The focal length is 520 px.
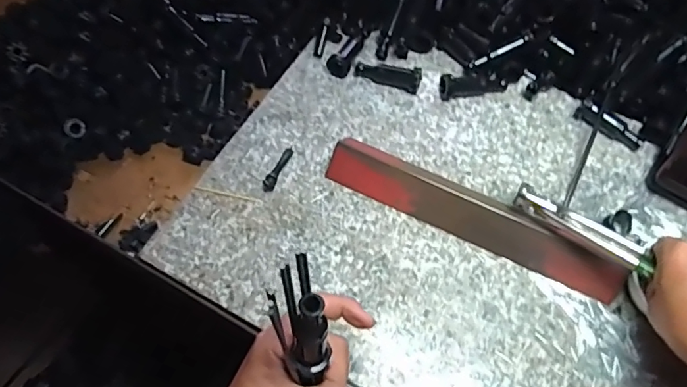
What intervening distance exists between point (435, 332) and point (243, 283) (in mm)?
161

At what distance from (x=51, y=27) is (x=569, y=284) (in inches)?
21.31

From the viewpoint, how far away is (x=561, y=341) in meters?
0.41

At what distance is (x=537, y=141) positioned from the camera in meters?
0.51

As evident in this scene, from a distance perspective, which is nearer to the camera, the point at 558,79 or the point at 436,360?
the point at 436,360

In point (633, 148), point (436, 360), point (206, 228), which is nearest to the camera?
point (436, 360)

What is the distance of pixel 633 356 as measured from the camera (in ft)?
1.33

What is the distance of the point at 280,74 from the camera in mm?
543

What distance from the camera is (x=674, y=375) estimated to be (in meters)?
0.40

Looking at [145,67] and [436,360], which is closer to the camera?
[436,360]

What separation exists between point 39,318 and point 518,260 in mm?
1221

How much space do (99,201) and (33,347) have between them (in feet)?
3.23

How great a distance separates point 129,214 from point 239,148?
12.1cm

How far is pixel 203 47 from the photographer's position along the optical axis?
1.790ft

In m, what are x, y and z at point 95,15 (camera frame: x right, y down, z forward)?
(-0.260, -0.186, 0.542)

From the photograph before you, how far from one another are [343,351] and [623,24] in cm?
41.4

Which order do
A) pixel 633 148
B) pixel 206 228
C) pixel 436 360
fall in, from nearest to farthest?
pixel 436 360, pixel 206 228, pixel 633 148

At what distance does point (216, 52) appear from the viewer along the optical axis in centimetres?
55.3

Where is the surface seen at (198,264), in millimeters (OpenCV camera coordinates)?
(-122, 60, 437)

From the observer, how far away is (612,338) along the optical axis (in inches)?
16.20

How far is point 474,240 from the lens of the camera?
44.8 cm

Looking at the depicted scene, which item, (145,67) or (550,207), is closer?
(550,207)

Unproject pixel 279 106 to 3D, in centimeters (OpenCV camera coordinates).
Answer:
(-6.4, -8.8, 52.2)
